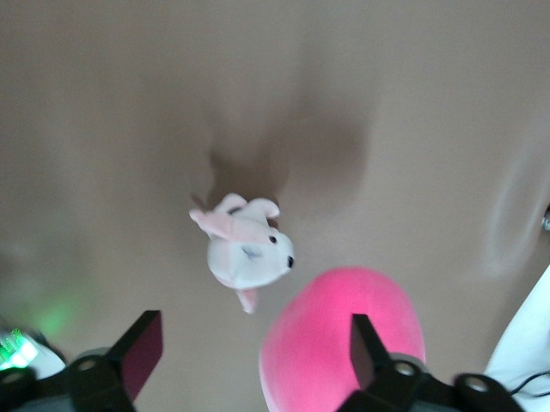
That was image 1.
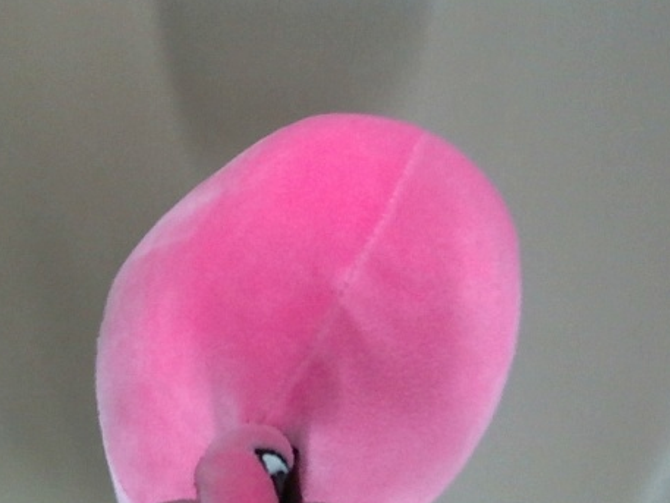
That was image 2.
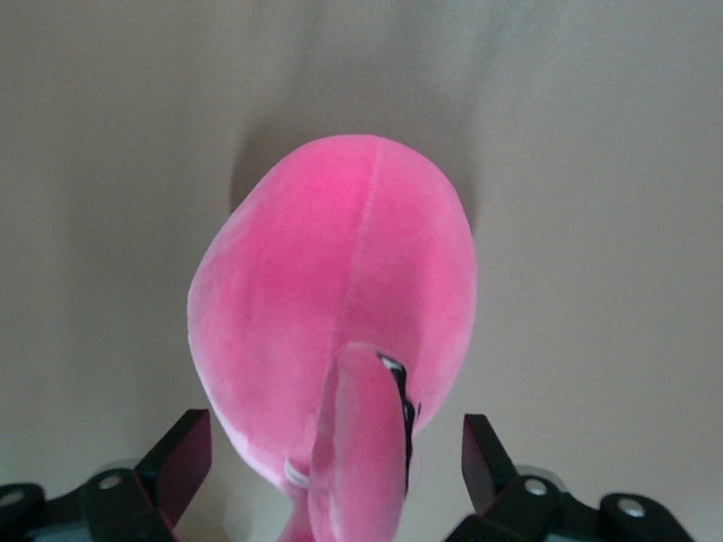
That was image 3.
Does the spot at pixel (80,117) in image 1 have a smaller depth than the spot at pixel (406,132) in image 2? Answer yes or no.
No
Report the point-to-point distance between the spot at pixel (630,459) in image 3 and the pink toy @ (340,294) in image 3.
About 0.29 meters
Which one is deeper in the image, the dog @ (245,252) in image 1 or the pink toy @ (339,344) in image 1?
The dog
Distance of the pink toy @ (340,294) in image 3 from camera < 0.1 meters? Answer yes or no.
No
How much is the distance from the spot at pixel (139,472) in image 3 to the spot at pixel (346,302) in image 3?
About 0.08 meters
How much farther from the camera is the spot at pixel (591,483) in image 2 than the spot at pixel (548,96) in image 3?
0.26 meters
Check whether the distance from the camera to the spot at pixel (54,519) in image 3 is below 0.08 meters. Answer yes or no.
No
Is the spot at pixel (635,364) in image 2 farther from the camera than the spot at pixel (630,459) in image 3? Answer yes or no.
Yes
